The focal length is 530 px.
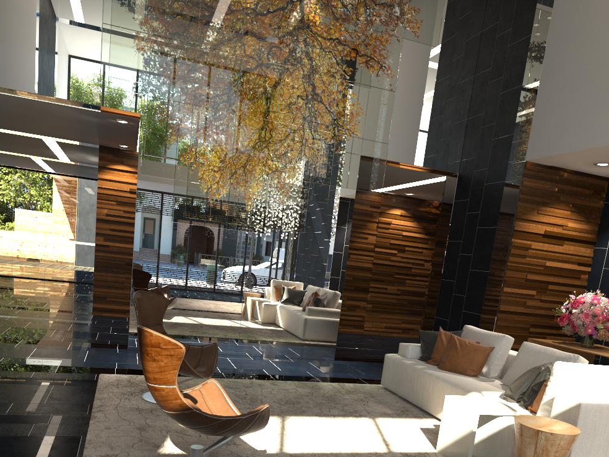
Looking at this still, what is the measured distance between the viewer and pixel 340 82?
6.48 meters

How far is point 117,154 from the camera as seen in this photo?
9.39m

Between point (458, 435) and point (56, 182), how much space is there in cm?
1374

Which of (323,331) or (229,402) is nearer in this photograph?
(229,402)

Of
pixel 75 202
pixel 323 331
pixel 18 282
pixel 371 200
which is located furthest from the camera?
pixel 75 202

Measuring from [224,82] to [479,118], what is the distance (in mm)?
3619

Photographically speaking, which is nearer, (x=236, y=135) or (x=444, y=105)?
(x=236, y=135)

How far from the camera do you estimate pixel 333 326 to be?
24.3ft

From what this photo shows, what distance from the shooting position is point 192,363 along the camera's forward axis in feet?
15.3

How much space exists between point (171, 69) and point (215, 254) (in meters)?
2.15

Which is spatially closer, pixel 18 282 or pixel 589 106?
pixel 589 106

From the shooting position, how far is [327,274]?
7385 mm

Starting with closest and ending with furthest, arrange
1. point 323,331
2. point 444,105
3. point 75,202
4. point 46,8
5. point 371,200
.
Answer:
point 46,8 < point 323,331 < point 444,105 < point 371,200 < point 75,202

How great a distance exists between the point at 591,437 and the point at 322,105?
4.42 meters

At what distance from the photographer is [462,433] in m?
3.67

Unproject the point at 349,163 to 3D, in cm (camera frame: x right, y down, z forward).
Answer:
(52, -71, 650)

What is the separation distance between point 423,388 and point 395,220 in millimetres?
6122

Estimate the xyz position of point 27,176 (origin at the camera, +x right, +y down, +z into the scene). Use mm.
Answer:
(-7209, -1304, 14574)

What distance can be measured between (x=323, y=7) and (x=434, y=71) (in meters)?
2.14

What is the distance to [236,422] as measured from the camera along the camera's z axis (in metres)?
2.81

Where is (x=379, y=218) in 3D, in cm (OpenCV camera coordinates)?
(148, -16, 1086)

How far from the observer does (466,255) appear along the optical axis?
746cm

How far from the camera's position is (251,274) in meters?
7.06
